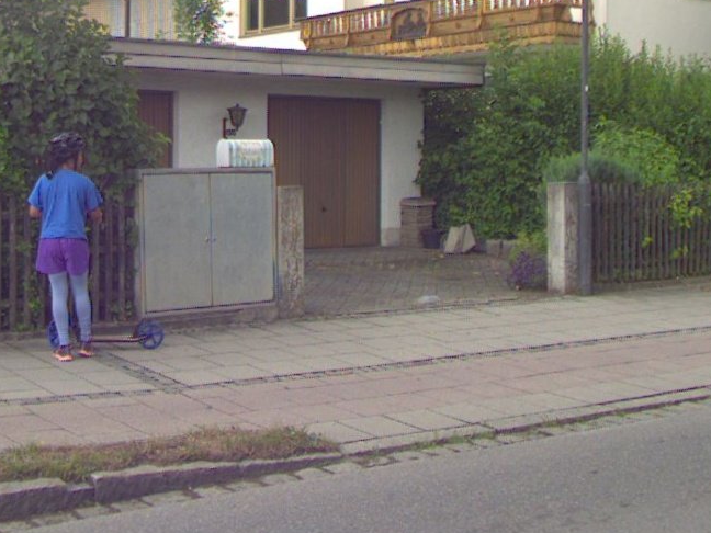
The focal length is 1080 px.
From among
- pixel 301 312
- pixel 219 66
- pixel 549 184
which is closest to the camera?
pixel 301 312

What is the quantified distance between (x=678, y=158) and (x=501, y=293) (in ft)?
15.1

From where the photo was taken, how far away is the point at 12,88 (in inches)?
307

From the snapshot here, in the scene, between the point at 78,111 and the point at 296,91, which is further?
the point at 296,91

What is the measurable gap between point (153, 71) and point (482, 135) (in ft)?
16.8

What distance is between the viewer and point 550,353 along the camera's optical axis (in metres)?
8.47

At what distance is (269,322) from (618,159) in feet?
17.4

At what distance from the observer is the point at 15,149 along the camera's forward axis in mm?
7776

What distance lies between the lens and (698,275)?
13093 millimetres

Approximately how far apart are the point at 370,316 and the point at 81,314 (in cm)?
272

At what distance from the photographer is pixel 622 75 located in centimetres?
1596

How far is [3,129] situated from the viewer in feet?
25.6

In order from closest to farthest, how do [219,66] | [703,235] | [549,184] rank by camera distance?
[549,184], [703,235], [219,66]

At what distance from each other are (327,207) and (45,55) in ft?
32.1

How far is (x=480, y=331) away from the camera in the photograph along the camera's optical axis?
913 cm

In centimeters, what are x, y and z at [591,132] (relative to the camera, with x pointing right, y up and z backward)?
(285, 164, -1435)

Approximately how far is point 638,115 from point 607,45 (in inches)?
53.3

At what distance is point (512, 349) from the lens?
8525 mm

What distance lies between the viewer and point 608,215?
41.0 ft

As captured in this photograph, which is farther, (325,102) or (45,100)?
(325,102)

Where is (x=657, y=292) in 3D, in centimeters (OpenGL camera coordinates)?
(287, -20, -1170)

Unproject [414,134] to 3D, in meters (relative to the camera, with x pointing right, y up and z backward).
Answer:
(0.93, 2.09, -18.32)
